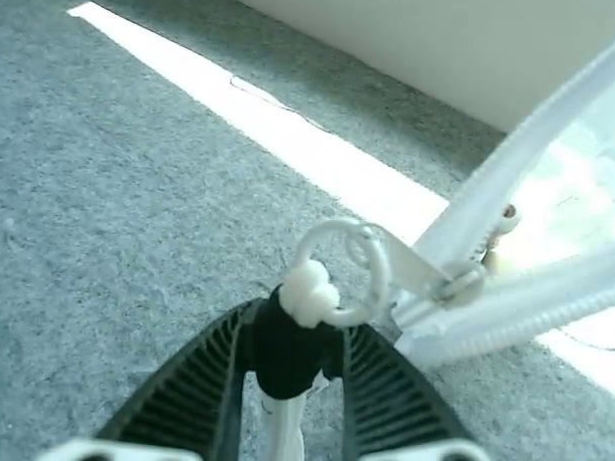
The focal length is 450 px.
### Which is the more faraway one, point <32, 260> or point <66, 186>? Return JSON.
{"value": "point <66, 186>"}

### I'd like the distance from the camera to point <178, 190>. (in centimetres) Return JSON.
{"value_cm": 32.4}

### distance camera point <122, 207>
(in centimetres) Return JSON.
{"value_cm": 30.3}

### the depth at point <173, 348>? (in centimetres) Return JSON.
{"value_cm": 23.7}

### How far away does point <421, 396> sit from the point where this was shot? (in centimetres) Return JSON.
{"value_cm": 9.0}

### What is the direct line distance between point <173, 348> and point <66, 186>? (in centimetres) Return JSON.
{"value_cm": 14.9}

